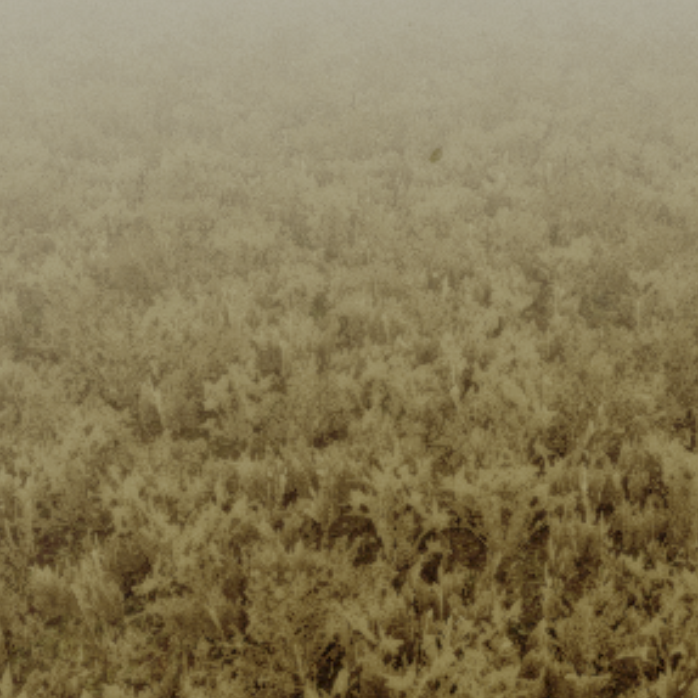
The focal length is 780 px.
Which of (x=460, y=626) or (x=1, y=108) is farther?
(x=1, y=108)

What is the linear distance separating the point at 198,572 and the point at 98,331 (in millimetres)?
2433

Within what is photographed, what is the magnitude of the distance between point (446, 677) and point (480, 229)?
4.51m

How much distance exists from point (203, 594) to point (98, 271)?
3094 millimetres

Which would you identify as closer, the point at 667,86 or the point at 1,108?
the point at 1,108

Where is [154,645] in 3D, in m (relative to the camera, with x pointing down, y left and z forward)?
(1.37, 0.87, 4.33)

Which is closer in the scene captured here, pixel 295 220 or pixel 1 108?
pixel 295 220

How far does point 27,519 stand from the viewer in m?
4.74

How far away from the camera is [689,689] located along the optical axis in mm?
3576

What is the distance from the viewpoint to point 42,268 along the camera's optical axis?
6564mm

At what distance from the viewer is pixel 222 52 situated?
12382 mm

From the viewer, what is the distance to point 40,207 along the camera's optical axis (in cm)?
790

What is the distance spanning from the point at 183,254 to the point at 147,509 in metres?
3.02

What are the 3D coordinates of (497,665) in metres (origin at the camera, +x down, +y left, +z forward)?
(1.38, -0.70, 3.73)

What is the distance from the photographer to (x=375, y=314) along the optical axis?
6.17 metres

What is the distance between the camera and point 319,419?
17.3ft

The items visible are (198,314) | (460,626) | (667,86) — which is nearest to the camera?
(460,626)

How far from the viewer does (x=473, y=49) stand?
12.9m

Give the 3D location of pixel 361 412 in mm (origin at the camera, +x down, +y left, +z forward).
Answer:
(378, -121, 5359)

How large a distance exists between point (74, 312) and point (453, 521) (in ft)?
10.3

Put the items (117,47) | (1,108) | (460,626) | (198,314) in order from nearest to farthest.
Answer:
(460,626) < (198,314) < (1,108) < (117,47)

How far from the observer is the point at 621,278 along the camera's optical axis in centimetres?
666

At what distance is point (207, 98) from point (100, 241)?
5.36m
